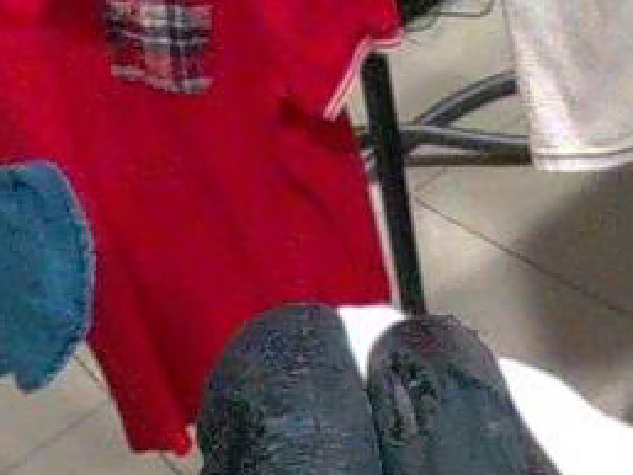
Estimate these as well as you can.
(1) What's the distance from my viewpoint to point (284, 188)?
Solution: Looks like 803 millimeters.
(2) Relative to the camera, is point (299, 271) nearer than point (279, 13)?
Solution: no
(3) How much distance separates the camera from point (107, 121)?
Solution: I'd say 782 millimeters.
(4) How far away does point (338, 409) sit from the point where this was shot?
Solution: The depth is 73 millimeters.
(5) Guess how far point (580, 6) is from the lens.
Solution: Roughly 630 millimeters.
